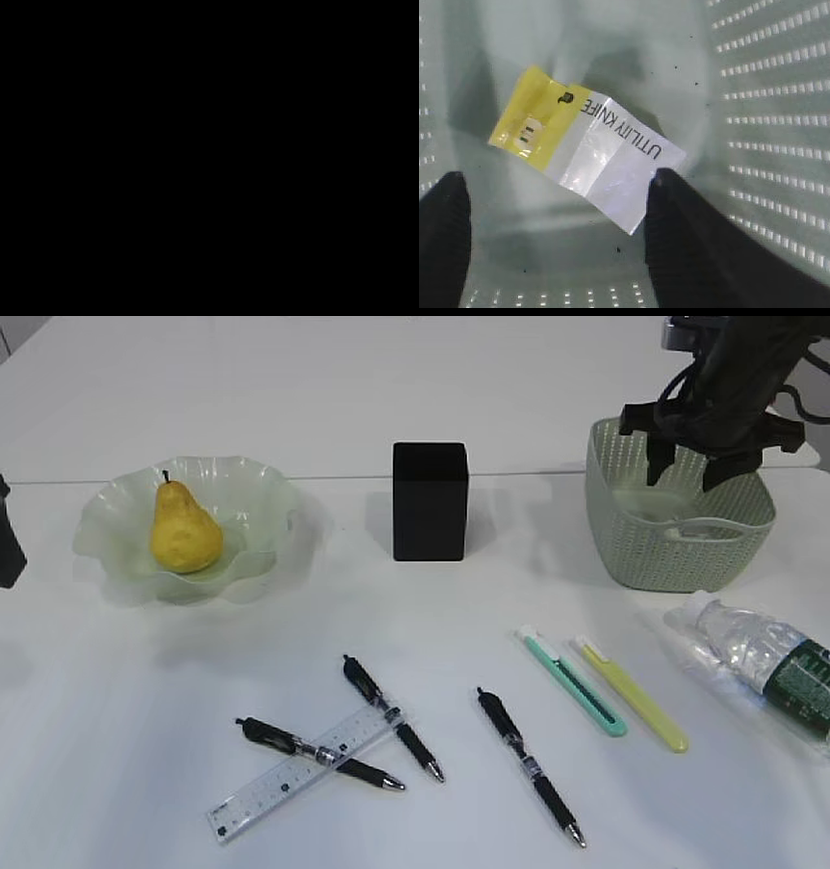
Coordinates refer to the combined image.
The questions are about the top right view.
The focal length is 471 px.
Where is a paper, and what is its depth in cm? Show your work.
Location: (585, 146)
Endpoints: (559, 184), (613, 100)
Span in the image = √((613 − 559)² + (184 − 100)²) = 100 px
Real span ≈ 4.0 cm
Depth = focal length × real span ÷ span in the image = 471 × 4.0 ÷ 100 = 18.8 cm
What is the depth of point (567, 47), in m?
0.221
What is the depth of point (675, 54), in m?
0.219
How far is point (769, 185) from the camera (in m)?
0.176
